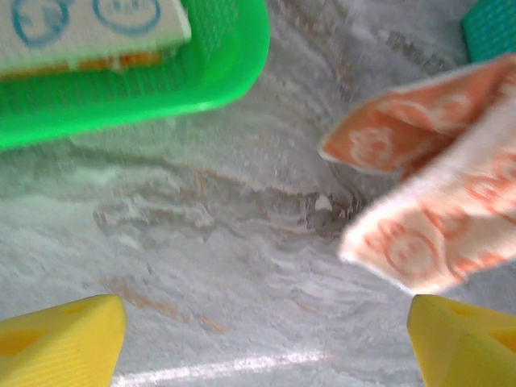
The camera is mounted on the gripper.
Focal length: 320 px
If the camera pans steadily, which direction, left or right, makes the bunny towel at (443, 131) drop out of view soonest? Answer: left
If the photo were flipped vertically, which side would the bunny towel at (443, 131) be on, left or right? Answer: right
